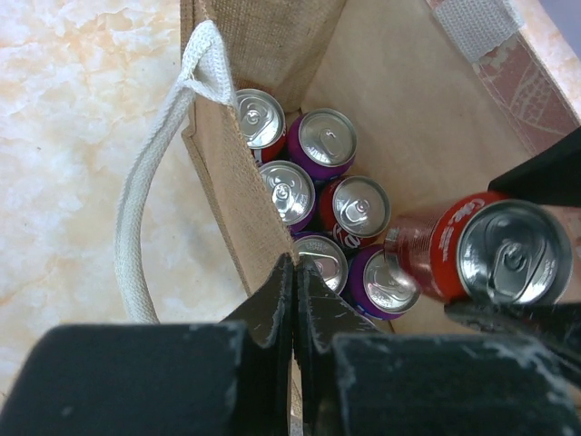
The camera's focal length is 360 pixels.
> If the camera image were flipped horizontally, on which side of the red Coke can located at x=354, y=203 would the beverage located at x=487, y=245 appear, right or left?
Left
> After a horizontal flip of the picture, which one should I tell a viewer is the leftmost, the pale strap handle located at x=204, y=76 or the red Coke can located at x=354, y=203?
The red Coke can
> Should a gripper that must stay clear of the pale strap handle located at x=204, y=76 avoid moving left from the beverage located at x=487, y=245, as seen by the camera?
Yes
